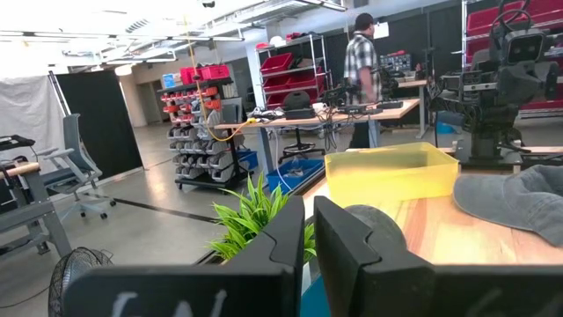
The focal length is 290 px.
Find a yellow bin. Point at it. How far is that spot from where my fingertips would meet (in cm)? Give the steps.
Where the fingertips would meet: pixel (310, 211), depth ≈ 11.0 cm
Yellow bin: pixel (403, 172), depth ≈ 57.9 cm
Forward = object depth - fingertip depth = 57.9 - 11.0 = 46.9 cm
Right of the fingertips ≈ 23.3 cm
Down from the fingertips ≈ 0.3 cm
Straight-line distance = √(forward² + right² + down²) = √(46.9² + 23.3² + 0.3²) = 52.4 cm
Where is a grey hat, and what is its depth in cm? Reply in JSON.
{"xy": [515, 201], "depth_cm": 46.5}
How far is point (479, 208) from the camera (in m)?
0.500
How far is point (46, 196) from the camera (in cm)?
230.6
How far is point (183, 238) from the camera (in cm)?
255.3
